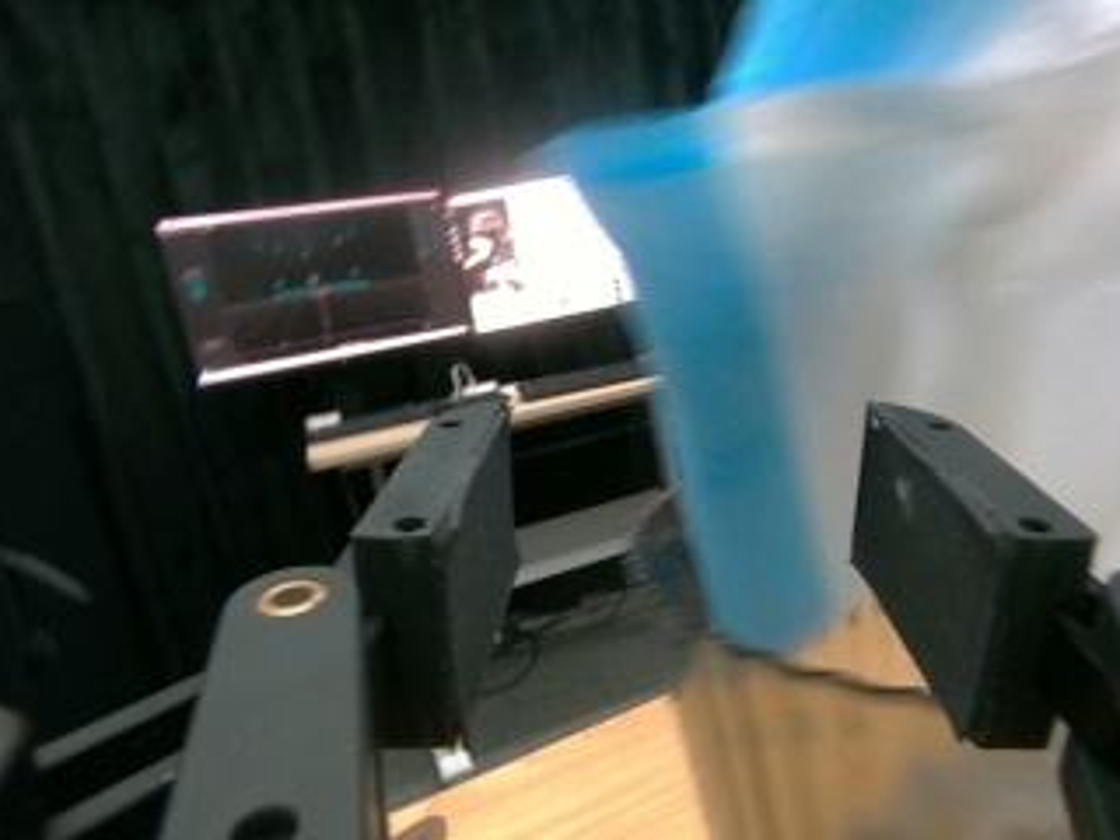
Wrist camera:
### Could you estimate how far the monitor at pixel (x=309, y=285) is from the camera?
1667 mm

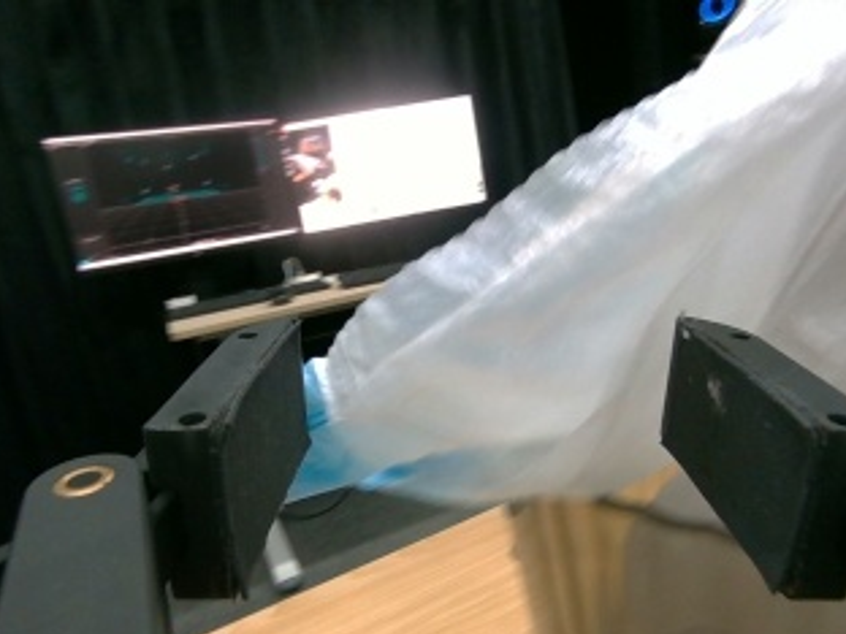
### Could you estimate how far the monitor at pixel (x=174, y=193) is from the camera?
1613 mm

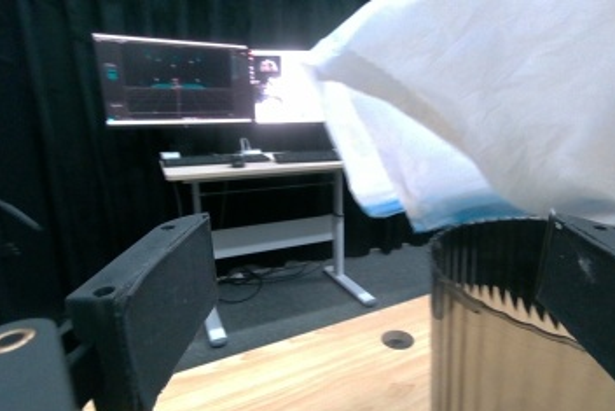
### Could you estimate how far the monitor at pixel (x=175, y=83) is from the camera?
1587 mm

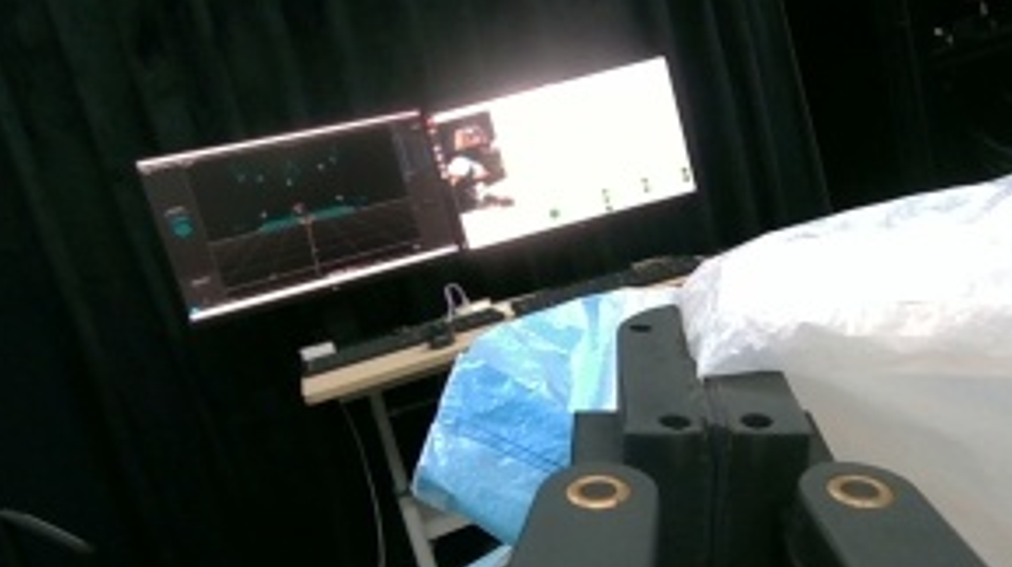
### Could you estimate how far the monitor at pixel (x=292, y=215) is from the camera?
1639 mm

